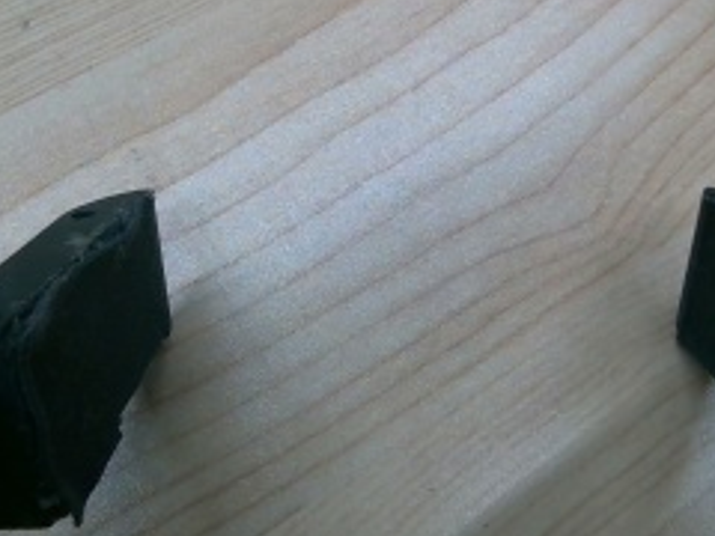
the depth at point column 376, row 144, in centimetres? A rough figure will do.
approximately 11 centimeters
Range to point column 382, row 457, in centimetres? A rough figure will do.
approximately 9 centimeters
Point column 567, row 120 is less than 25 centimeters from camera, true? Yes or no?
yes
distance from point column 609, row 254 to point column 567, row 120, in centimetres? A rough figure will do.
approximately 3 centimeters
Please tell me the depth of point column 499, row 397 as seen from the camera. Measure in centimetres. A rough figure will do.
approximately 10 centimeters
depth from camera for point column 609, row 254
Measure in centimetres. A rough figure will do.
approximately 10 centimeters
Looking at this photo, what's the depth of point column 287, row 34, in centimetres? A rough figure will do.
approximately 12 centimeters
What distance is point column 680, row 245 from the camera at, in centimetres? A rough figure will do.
approximately 10 centimeters
